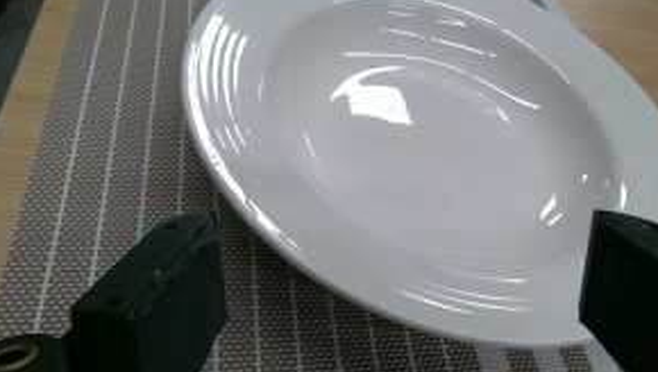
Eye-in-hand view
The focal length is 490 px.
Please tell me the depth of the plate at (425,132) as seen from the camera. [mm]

230 mm

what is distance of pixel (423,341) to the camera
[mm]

168 mm

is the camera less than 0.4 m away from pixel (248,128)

yes

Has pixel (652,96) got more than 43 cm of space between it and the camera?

no

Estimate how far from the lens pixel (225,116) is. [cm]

17 cm

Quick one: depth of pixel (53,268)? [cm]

16 cm

